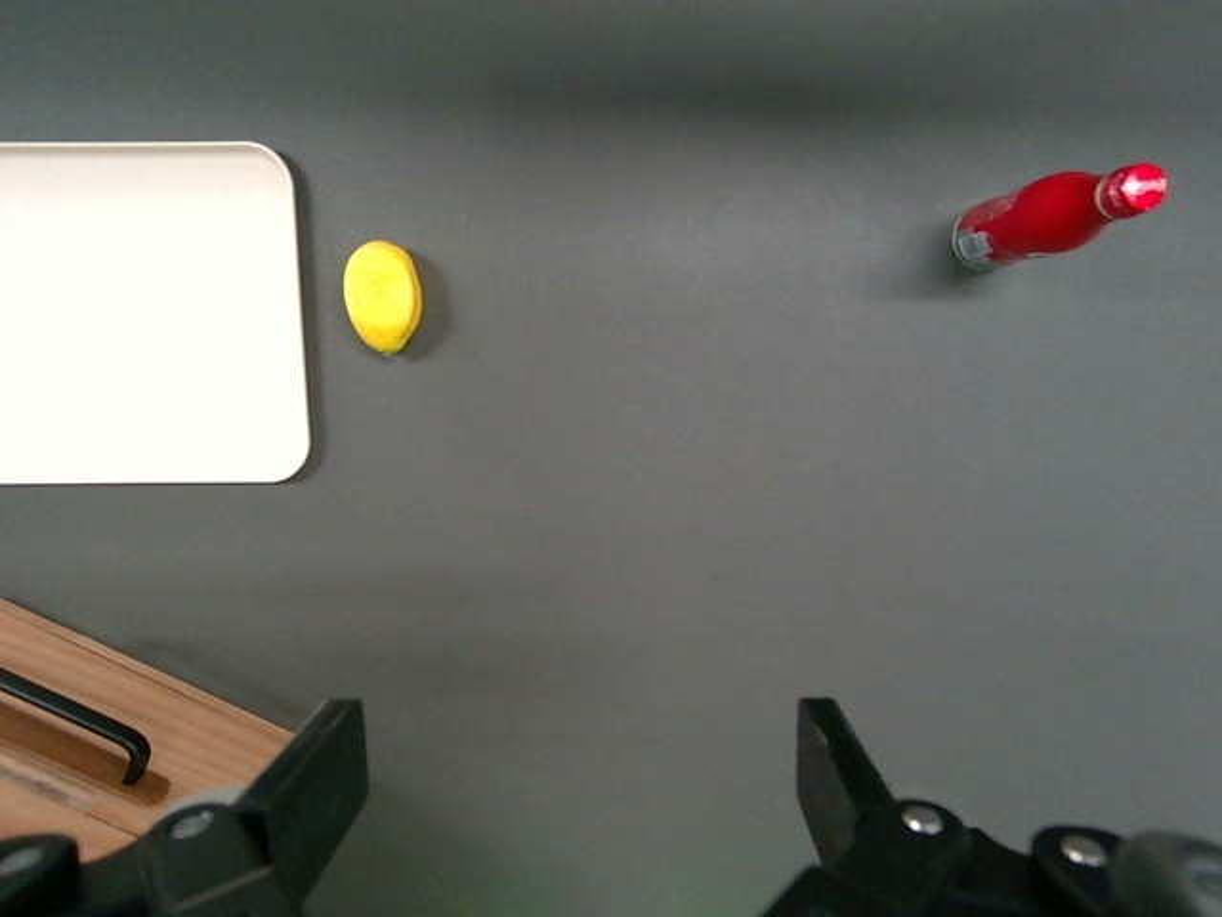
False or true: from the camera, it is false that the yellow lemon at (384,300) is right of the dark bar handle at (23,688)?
false
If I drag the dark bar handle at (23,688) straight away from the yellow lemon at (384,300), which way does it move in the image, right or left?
left
